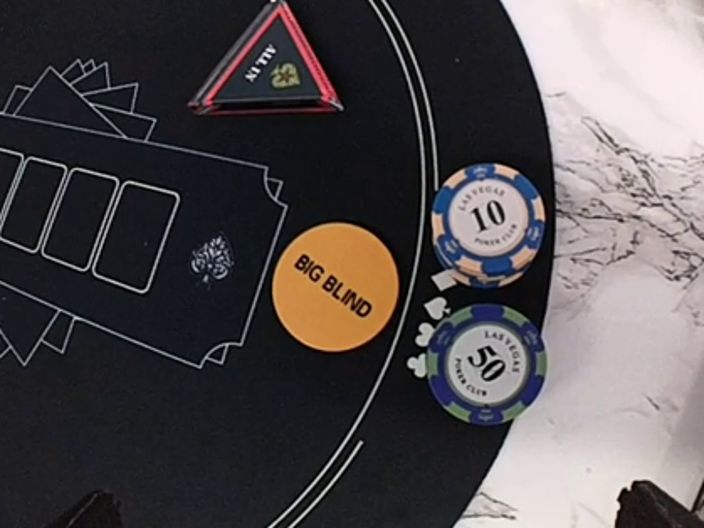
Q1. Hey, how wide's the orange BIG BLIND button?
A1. Roughly 4.8 cm.

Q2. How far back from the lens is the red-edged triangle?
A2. Roughly 24.5 cm.

